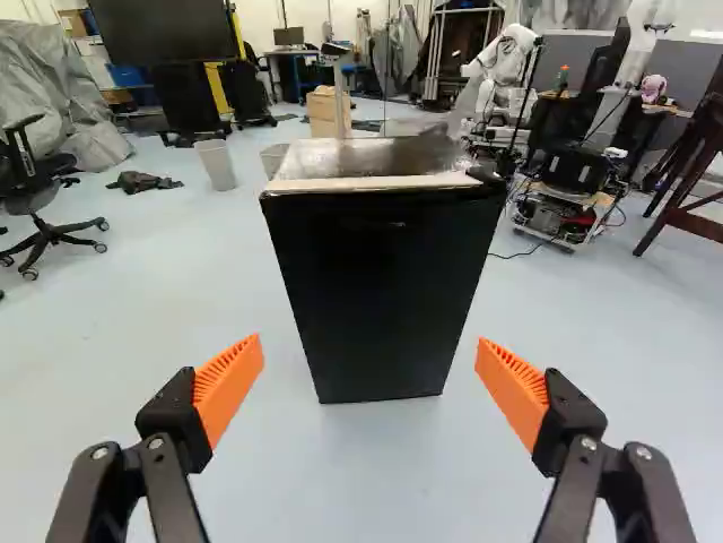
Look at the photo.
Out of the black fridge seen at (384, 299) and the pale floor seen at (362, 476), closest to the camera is the black fridge.
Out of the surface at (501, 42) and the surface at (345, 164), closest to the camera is the surface at (345, 164).
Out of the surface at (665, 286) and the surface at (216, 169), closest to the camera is the surface at (665, 286).
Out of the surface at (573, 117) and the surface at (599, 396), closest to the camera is the surface at (599, 396).
